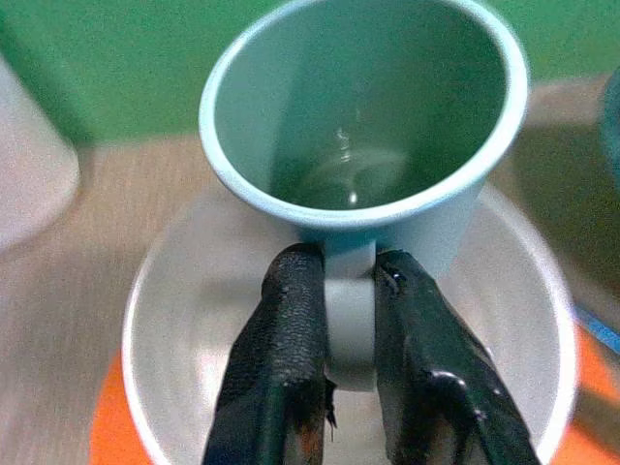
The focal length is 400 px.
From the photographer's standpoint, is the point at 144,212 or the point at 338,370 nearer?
the point at 338,370

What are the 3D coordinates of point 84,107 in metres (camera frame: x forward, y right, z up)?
(0.274, -0.162, 0.088)

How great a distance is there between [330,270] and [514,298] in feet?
0.368

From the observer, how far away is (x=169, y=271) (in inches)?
7.22

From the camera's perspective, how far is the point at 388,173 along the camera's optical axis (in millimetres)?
155

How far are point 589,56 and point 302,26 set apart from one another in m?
0.288

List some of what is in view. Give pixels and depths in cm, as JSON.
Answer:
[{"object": "white bowl", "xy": [193, 320], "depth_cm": 18.5}]

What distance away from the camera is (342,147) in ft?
0.516

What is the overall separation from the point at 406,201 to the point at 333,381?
0.143ft

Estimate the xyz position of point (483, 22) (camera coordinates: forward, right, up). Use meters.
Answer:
(0.089, 0.039, 0.048)

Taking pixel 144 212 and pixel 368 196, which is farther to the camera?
pixel 144 212

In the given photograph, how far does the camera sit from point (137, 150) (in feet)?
1.074

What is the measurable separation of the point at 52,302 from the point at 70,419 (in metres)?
0.081

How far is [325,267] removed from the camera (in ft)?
0.285

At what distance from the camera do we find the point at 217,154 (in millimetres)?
88

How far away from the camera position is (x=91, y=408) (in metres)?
0.213

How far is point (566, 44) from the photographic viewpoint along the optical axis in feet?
0.924
